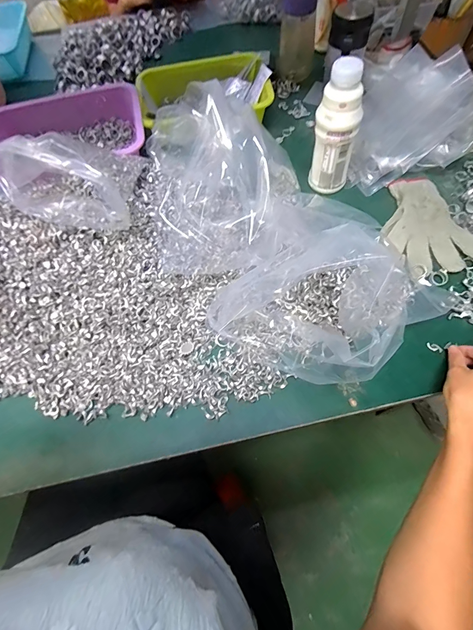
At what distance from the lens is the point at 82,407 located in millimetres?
432

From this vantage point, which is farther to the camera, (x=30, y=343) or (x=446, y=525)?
(x=30, y=343)

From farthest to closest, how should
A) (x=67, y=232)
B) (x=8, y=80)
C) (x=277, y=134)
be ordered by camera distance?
(x=8, y=80) → (x=277, y=134) → (x=67, y=232)

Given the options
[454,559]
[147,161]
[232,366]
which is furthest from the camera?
[147,161]

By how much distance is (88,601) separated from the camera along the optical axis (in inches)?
7.76

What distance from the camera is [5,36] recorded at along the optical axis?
2.747ft

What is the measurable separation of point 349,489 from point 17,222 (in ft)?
3.544

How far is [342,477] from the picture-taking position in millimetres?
999

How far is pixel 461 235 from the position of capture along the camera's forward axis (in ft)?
1.615

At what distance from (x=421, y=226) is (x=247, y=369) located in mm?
362

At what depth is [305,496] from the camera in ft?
3.259

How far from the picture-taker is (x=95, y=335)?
0.452 m

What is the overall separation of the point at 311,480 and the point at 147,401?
2.596 ft

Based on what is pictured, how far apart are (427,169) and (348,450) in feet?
2.700

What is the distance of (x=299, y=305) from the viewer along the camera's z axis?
0.451 m

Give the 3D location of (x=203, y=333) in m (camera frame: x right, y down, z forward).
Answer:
(-0.048, 0.026, 0.460)

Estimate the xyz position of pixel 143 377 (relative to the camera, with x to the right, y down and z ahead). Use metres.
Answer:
(-0.125, 0.084, 0.431)

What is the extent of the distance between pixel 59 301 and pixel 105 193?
6.78 inches

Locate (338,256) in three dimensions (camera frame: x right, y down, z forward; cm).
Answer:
(15.1, -8.7, 47.2)

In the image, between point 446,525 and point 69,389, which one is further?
point 69,389

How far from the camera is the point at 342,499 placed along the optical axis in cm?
98.2

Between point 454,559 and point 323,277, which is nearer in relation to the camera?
point 454,559

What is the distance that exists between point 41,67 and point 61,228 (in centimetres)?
68.3
